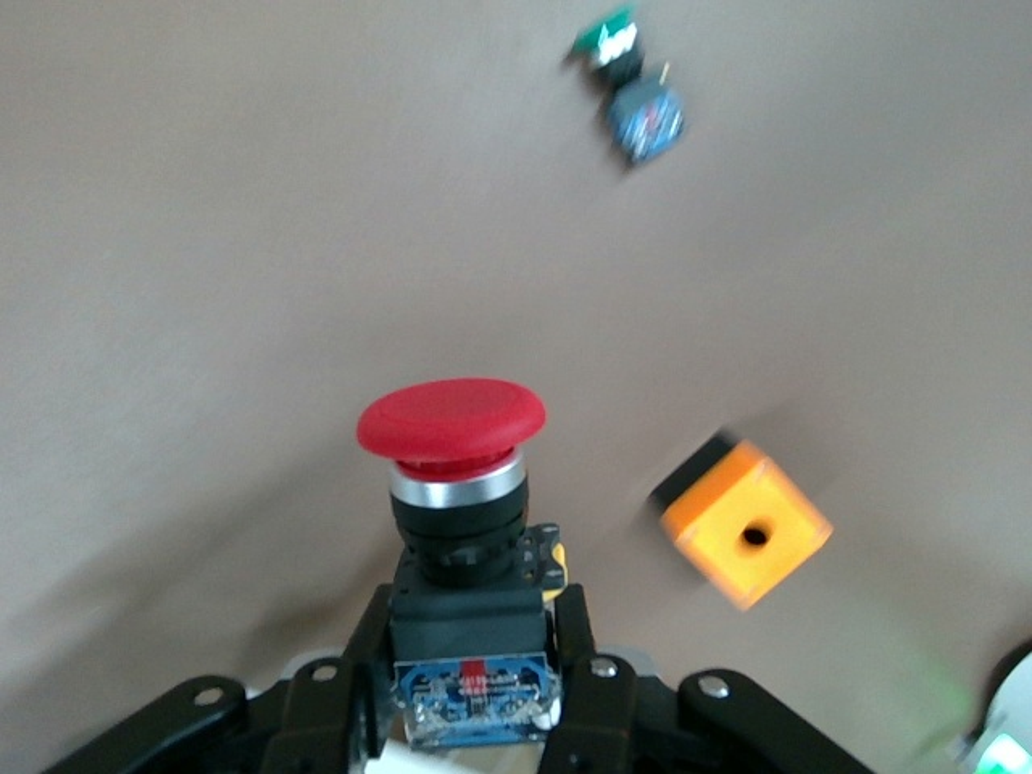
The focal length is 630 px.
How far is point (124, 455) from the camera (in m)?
0.41
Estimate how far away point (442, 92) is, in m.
0.37
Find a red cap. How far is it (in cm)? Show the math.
Location: (453, 428)
Edge pixels: (357, 428), (539, 428)
Span in the image = 539 - 357 = 182 px
True span: about 3.9 cm
Depth = focal length * true span / span in the image = 630 * 3.9 / 182 = 13.5 cm
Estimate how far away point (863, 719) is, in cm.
54.1
